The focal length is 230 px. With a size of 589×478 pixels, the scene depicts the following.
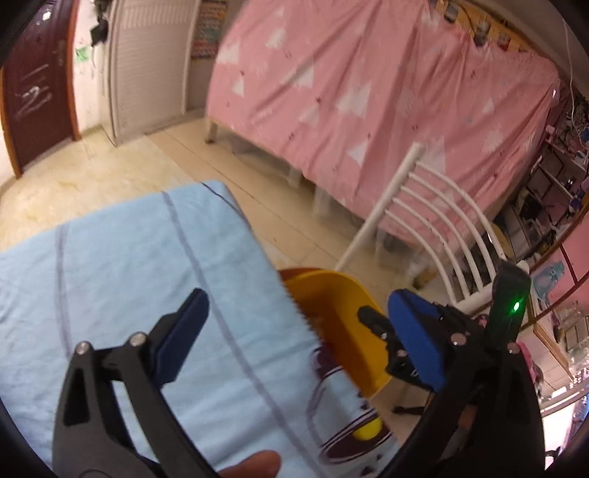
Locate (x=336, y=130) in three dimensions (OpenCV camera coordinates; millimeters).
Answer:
(208, -558, 1141)

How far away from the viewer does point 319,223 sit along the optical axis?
4.722ft

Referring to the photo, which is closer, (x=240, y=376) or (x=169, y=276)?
(x=240, y=376)

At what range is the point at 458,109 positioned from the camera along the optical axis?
80.6 centimetres

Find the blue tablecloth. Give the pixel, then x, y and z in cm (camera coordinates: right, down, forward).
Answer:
[110,276], at (-19.0, 4.4, 16.9)

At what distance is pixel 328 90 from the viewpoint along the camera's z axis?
3.512 feet

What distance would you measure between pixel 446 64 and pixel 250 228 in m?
1.235

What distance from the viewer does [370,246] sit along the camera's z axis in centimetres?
142.7

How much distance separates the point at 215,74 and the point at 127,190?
1038 millimetres

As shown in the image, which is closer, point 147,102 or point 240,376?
point 240,376

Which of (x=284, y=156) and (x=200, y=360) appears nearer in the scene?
(x=200, y=360)

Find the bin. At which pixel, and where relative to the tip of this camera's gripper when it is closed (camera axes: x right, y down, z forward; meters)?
(338,313), offset (0.084, 0.130, 0.310)

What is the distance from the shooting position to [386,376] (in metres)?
0.281

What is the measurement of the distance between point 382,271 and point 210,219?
1.257 m

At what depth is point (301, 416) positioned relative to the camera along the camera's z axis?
0.466 ft

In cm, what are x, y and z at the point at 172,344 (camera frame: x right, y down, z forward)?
(-4.8, 4.3, 7.0)

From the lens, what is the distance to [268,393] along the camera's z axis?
148 millimetres

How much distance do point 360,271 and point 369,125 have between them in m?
0.814

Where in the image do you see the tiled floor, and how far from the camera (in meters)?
(110,173), 1.210 meters

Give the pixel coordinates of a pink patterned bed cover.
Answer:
(368,99)

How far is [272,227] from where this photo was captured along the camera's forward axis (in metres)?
1.314
